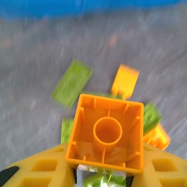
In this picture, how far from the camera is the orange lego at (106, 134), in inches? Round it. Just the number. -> 3
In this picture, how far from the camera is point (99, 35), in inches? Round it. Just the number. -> 10
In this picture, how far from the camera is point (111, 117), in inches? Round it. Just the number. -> 3
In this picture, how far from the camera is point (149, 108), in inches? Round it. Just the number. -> 9
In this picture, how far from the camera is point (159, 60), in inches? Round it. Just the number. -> 10
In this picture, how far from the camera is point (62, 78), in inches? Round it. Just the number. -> 9
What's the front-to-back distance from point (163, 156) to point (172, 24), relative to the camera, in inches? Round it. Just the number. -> 8
